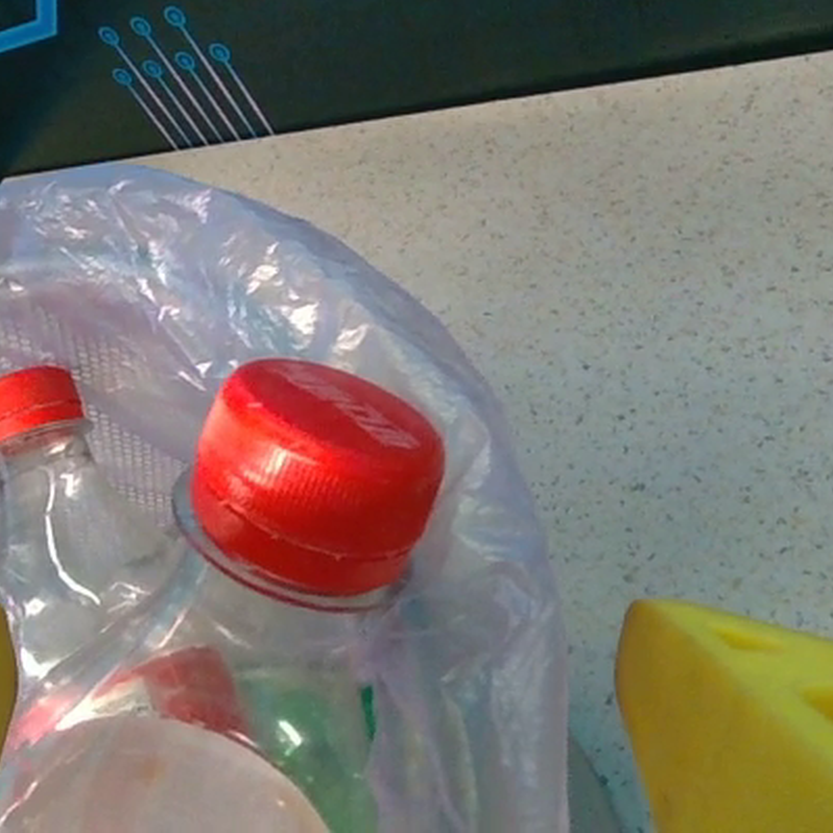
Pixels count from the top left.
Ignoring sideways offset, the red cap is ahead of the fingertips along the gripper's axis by 9 millimetres.
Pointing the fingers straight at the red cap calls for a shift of 0 millimetres right and 19 millimetres up.
